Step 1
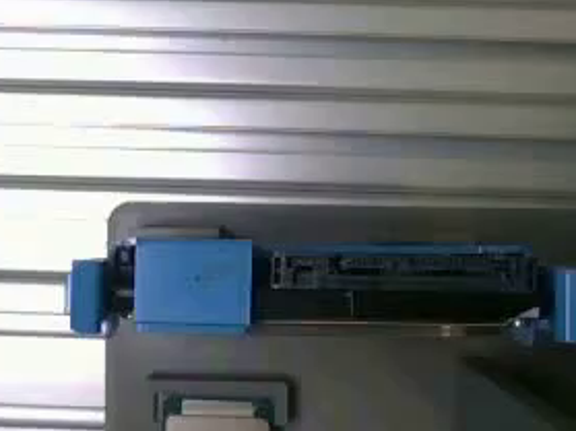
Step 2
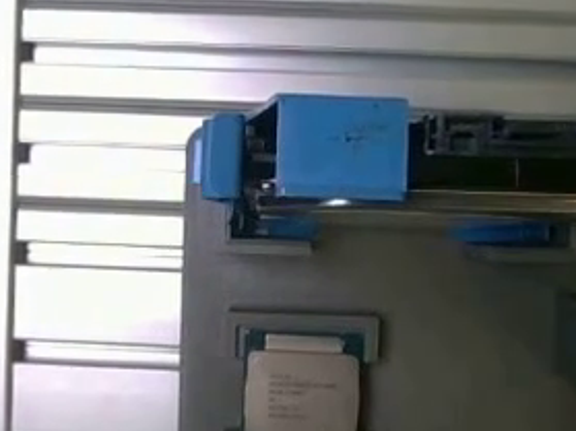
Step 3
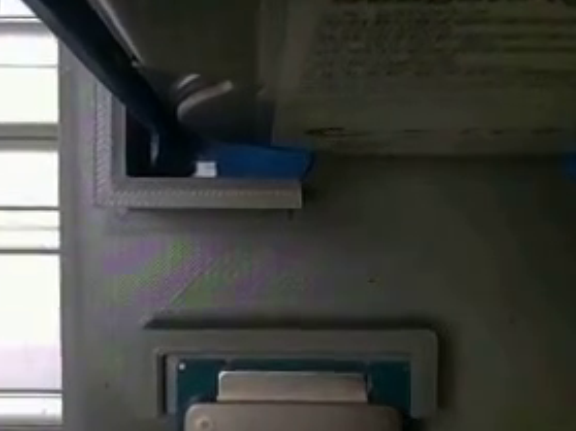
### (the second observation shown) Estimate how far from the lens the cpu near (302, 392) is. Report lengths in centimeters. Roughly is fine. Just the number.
30

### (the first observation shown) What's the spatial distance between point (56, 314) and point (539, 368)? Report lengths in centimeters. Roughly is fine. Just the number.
20

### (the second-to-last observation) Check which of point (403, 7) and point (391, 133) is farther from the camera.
point (403, 7)

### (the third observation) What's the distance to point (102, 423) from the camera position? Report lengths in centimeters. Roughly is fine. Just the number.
16

